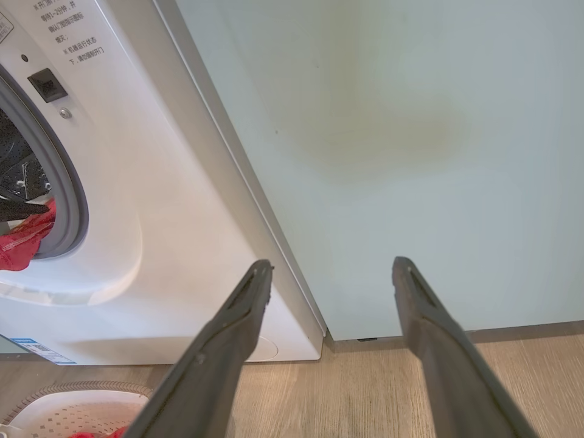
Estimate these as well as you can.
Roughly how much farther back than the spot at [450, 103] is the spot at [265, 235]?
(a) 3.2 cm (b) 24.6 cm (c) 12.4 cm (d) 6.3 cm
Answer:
(c) 12.4 cm
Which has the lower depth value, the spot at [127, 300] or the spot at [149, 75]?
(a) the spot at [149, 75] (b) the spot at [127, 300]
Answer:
(a) the spot at [149, 75]
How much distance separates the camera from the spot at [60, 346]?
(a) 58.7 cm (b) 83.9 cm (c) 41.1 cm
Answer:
(a) 58.7 cm
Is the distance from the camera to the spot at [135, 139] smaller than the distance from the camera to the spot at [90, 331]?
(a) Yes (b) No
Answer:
(a) Yes
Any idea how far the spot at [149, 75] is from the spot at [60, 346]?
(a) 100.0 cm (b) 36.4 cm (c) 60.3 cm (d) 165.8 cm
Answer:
(c) 60.3 cm
